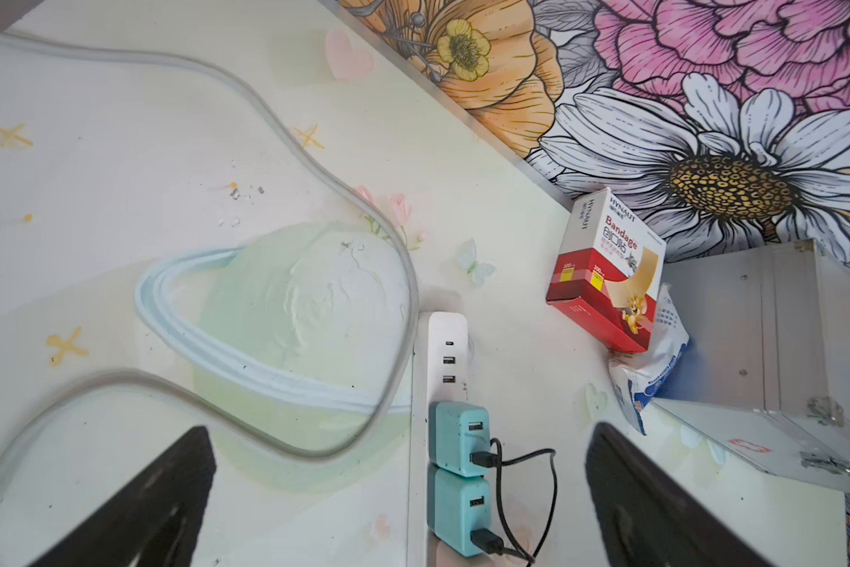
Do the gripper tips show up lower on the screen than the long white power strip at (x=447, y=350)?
yes
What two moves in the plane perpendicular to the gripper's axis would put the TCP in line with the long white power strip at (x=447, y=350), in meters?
right 0.037 metres / down 0.150 metres
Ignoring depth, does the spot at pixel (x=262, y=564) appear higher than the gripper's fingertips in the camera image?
no
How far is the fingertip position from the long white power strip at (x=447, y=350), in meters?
0.247 metres
